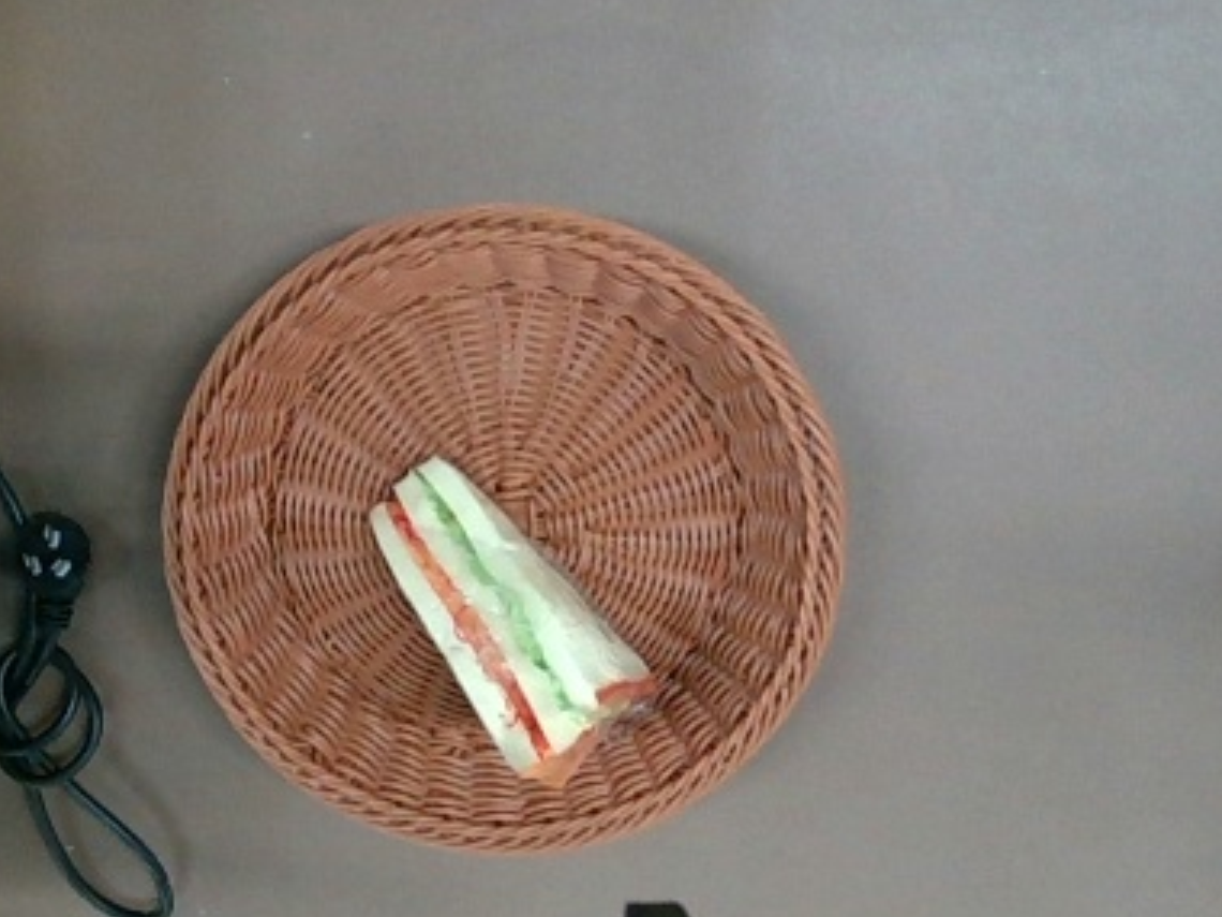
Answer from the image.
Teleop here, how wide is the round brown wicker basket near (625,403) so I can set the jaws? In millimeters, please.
290 millimetres.
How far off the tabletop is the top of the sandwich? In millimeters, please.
130 millimetres.
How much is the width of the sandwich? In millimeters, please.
60 millimetres.
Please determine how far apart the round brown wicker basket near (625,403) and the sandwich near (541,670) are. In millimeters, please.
135 millimetres.
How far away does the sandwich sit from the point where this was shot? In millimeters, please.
490 millimetres.
